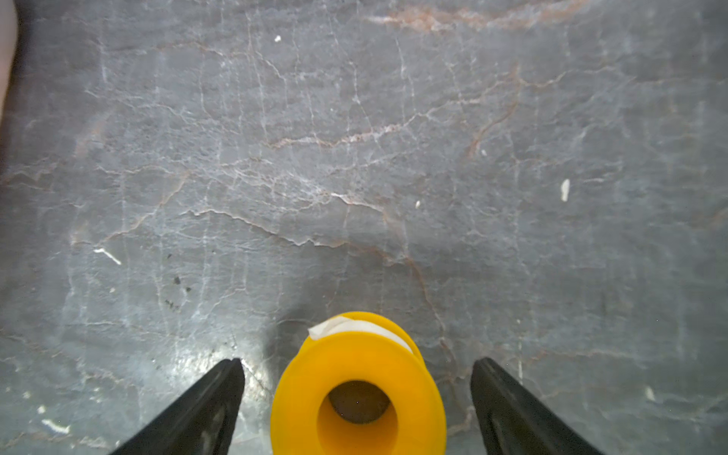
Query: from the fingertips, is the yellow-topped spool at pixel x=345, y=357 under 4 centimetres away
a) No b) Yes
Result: b)
